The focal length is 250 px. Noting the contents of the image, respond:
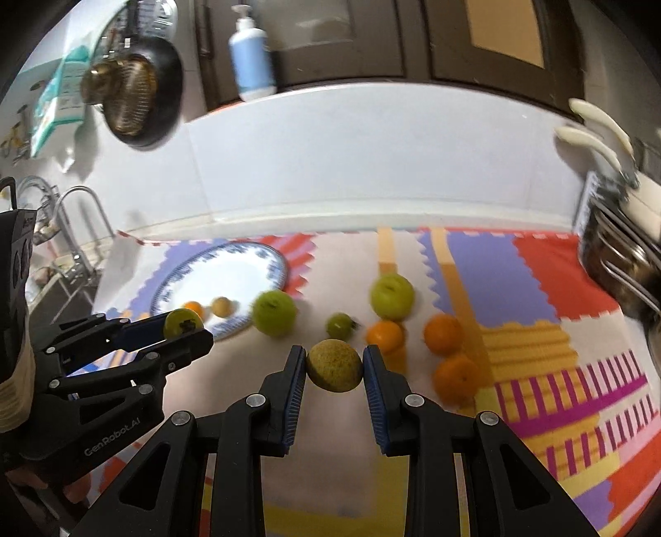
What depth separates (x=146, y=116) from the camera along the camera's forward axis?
268 millimetres

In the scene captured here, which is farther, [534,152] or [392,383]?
[534,152]

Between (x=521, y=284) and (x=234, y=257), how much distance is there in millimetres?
450

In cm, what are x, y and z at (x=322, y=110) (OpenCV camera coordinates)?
(-1.7, -24.9, 30.2)

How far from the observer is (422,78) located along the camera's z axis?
292 millimetres

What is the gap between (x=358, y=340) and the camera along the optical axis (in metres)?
0.259

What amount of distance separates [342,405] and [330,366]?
117mm

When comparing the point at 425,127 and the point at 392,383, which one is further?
the point at 425,127

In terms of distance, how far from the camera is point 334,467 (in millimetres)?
162

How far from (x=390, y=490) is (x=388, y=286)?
18.9cm

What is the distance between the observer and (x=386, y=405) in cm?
7.6

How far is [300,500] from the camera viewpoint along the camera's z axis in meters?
0.140

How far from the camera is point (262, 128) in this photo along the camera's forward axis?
327 millimetres

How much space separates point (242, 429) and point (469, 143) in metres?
0.416

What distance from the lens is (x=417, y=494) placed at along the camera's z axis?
4.2cm

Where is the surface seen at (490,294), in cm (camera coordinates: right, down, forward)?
(20.2, 1.3, 28.5)

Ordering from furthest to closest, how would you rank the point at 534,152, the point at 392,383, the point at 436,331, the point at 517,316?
the point at 534,152, the point at 517,316, the point at 436,331, the point at 392,383

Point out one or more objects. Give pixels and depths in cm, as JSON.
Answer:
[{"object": "tan fruit", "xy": [335, 364], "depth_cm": 11.1}]
